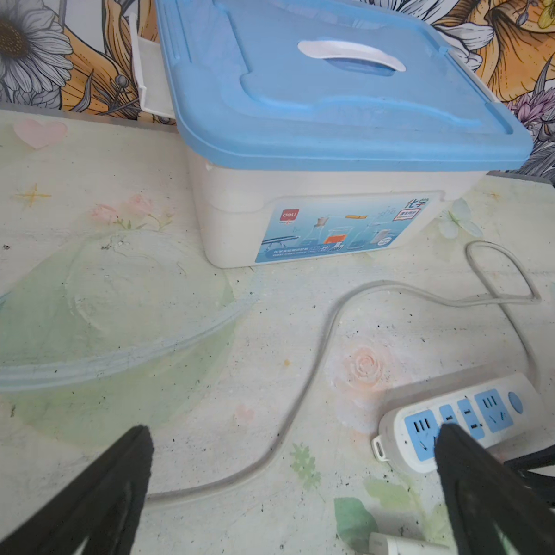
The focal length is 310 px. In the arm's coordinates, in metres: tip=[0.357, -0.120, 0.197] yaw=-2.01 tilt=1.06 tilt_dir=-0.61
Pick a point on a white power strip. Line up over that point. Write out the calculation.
White power strip: at (497, 409)
Going straight down, the gripper lands at: (232, 467)
Offset right in the picture ≈ 0.259 m
Offset up in the picture ≈ 0.046 m
Picture right, in the arm's axes = (cos(yaw), sin(yaw)) = (cos(-2.01), sin(-2.01)) = (-0.425, -0.905)
Picture up, in the arm's axes = (-sin(yaw), cos(yaw)) = (0.905, -0.425)
Move = offset right * picture right + offset up * picture up = 0.259 * (-0.425, -0.905) + 0.046 * (0.905, -0.425) = (-0.068, -0.254) m
New position = tip + move = (0.357, -0.120) + (-0.068, -0.254) = (0.289, -0.374) m
Distance to move = sqrt((-0.068)^2 + (-0.254)^2) = 0.263 m
Lined up before the move (within 0.02 m)? 0.263 >= 0.02, so no
